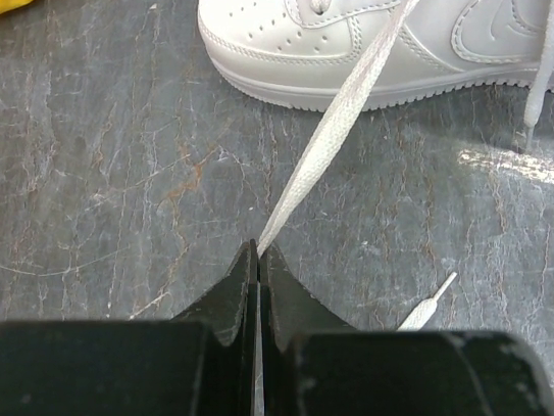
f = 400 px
What is the depth value of the spot at pixel (199, 138)?
Options: 10 inches | 5 inches
Answer: 10 inches
Distance of the spot at pixel (240, 127) from the lens?
Options: 6 inches | 10 inches
Answer: 10 inches
The spot at pixel (278, 294) is how far from the spot at pixel (403, 293)? Report lengths in inches. No need to be exact.
Answer: 5 inches.
